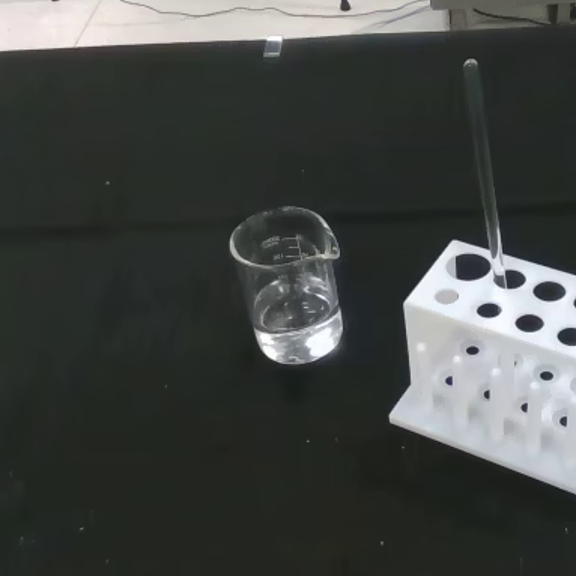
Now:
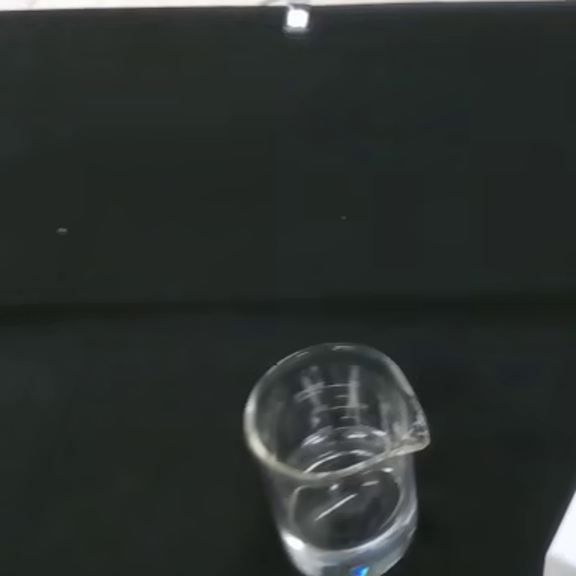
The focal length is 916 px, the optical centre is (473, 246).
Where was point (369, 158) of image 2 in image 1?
[322, 134]
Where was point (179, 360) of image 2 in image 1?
[189, 253]
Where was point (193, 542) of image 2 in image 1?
[199, 346]
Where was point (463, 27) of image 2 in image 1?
[397, 50]
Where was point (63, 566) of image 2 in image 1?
[116, 360]
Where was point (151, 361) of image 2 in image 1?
[170, 254]
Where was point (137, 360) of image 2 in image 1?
[161, 254]
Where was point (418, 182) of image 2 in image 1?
[357, 148]
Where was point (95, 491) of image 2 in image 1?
[135, 322]
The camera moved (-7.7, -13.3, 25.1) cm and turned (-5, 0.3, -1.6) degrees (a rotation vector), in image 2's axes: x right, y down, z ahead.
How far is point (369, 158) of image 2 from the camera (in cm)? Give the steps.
In image 1: (322, 134)
Lens distortion: small
With the camera's turn undone = (322, 134) rotated by (5, -0.3, 1.6) degrees = (319, 47)
Parallax in y = 47 − 158 = -111 px
Pixels from centre = 47 − 246 = -199 px
Depth = (focal length × move down − pixels from centre × move ahead) ÷ parallax = (916 × (-13.3) − (-199) × 25.1) ÷ (-111) = (-12182.8 − (-4994.9)) ÷ (-111) = -7187.9 ÷ (-111) = 64.8 cm
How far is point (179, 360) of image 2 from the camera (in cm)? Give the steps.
In image 1: (189, 253)
Lens distortion: small
With the camera's turn undone = (189, 253) rotated by (5, -0.3, 1.6) degrees = (184, 165)
Parallax in y = 165 − 360 = -195 px
Pixels from centre = 165 − 246 = -81 px
Depth = (focal length × move down − pixels from centre × move ahead) ÷ parallax = (916 × (-13.3) − (-81) × 25.1) ÷ (-195) = (-12182.8 − (-2033.1)) ÷ (-195) = -10149.7 ÷ (-195) = 52.0 cm
